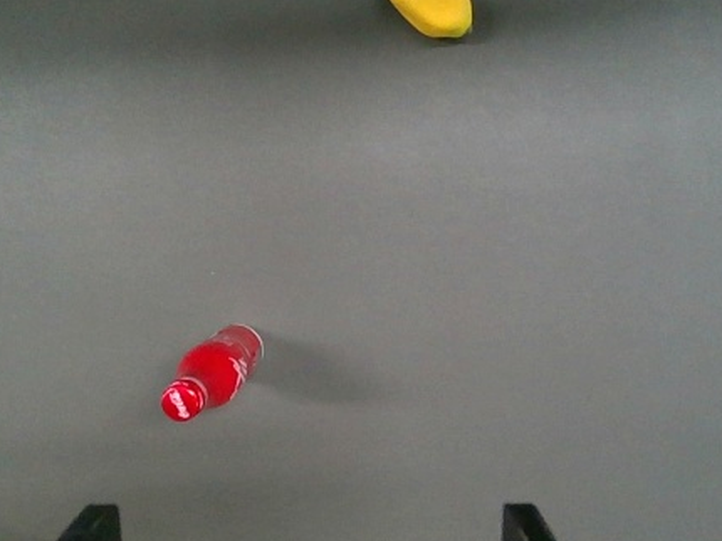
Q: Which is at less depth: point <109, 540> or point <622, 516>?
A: point <109, 540>
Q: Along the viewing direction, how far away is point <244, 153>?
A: around 23.7 in
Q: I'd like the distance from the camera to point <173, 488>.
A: around 25.3 in
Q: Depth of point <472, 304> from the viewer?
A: around 24.2 in
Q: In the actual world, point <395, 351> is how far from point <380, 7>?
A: around 12.0 in
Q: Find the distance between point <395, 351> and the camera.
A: around 24.4 in
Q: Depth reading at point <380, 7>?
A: around 22.9 in
